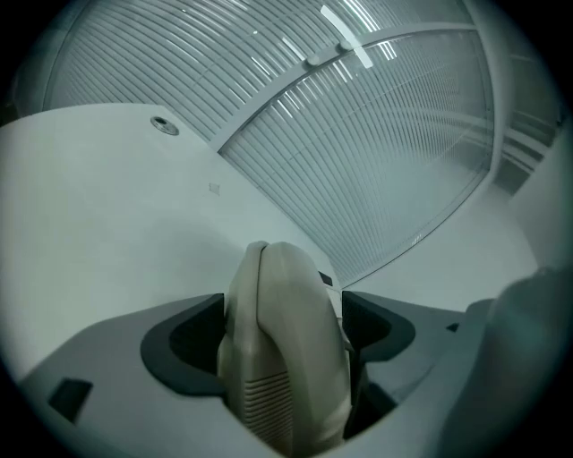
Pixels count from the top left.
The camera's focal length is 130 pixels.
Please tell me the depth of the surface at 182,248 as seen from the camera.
The surface at 182,248 sits about 0.126 meters away.
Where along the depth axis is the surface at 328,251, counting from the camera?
It's about 0.678 meters away.
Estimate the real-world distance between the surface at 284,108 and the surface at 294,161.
Around 0.154 meters.
